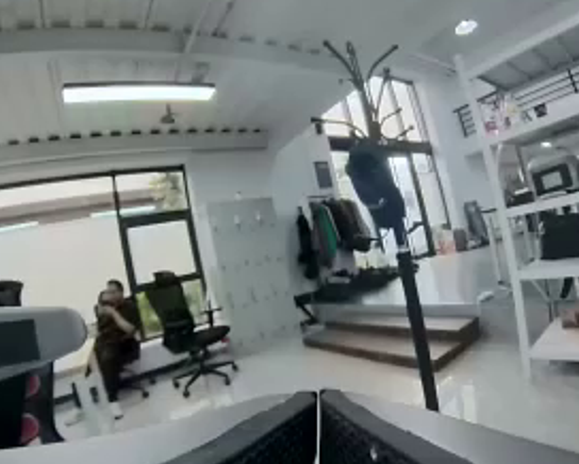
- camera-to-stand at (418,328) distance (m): 1.0
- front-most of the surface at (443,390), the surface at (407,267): surface at (407,267)
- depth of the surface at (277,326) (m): 3.9
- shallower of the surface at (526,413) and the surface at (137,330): surface at (526,413)
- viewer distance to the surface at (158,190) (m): 4.1
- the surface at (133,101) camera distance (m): 3.0
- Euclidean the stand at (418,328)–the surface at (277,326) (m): 3.1
